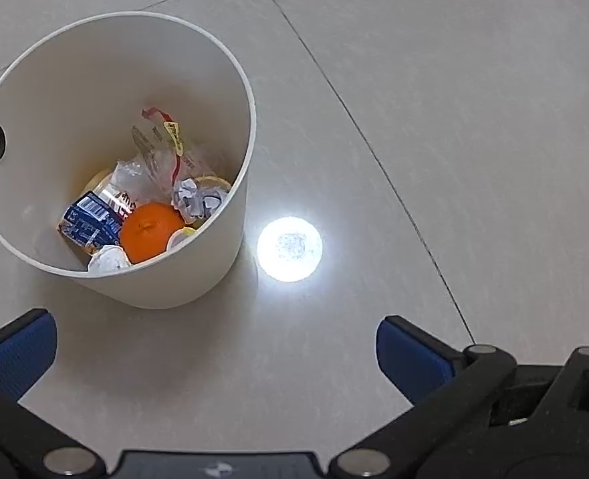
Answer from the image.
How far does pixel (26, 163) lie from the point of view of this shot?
0.426 metres

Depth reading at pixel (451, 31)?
0.731 metres

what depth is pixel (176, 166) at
0.478 metres

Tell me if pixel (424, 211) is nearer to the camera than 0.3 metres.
Nope

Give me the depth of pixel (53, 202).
0.487 metres

